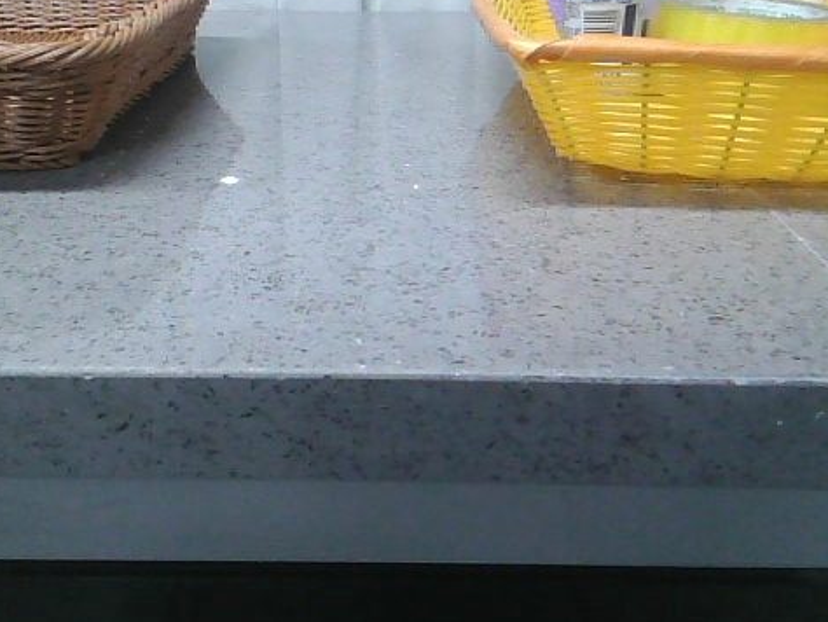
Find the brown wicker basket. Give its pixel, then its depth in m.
(117, 16), 0.658 m
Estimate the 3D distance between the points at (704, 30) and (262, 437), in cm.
34.2
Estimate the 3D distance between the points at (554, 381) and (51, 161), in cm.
26.9
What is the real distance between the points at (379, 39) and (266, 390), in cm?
65.5
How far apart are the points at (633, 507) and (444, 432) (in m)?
0.08
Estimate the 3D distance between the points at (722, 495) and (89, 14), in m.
0.56
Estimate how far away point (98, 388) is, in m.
0.26
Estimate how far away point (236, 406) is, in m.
0.26
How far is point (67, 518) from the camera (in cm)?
29.8
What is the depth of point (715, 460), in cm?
25.9
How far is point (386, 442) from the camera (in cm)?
26.0
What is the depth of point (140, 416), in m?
0.26
